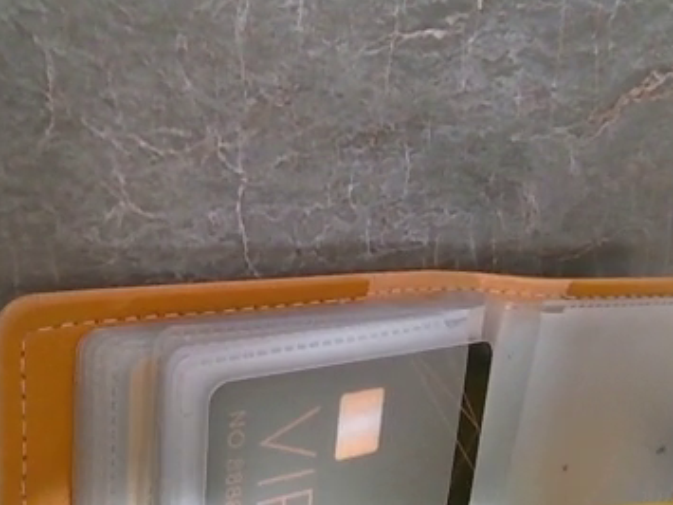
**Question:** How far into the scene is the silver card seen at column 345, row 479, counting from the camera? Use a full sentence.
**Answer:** The distance from the camera to the silver card seen at column 345, row 479 is 12.2 centimetres.

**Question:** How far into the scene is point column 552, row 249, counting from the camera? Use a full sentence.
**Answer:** The distance from the camera to point column 552, row 249 is 15.1 centimetres.

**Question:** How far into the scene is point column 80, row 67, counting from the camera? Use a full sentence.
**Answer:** The distance from the camera to point column 80, row 67 is 9.2 centimetres.

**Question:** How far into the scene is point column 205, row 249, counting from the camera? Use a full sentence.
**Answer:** The distance from the camera to point column 205, row 249 is 10.8 centimetres.

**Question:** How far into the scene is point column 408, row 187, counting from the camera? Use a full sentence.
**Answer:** The distance from the camera to point column 408, row 187 is 12.7 centimetres.

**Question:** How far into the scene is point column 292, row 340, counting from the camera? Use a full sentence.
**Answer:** The distance from the camera to point column 292, row 340 is 10.9 centimetres.

